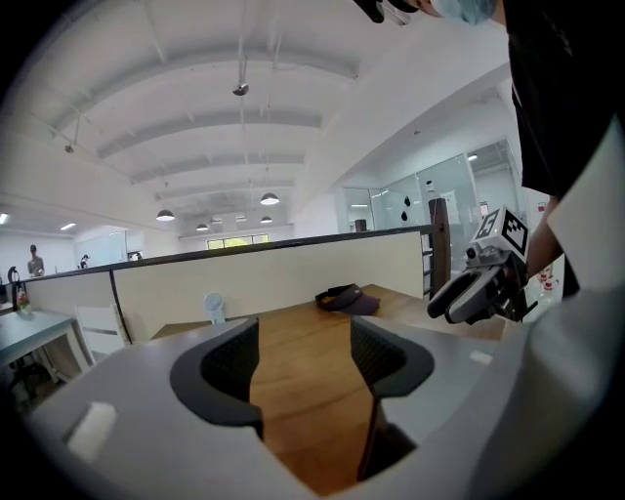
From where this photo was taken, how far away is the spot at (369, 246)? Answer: Around 0.757 m.
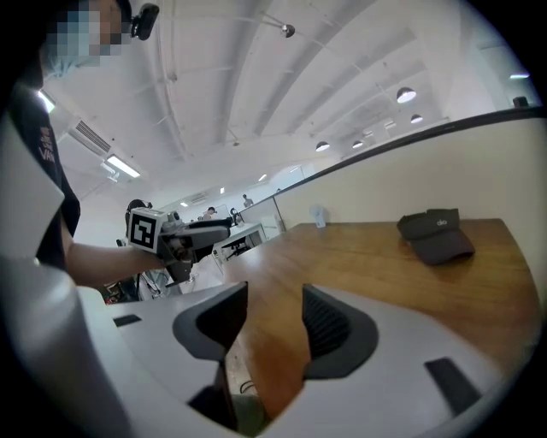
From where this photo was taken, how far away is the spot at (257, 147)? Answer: Around 4.280 m.
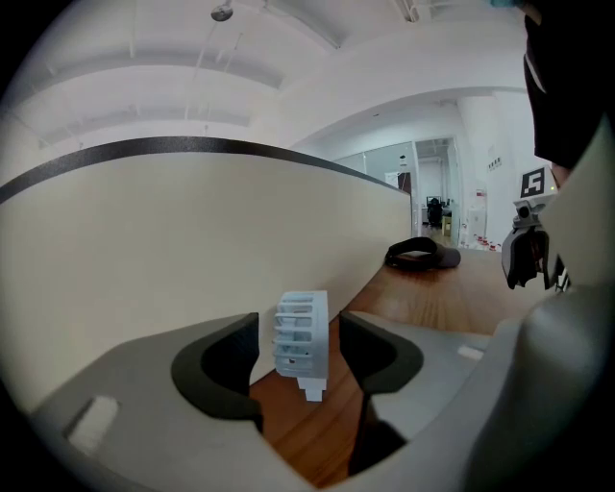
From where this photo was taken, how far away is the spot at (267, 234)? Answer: Around 0.145 m.
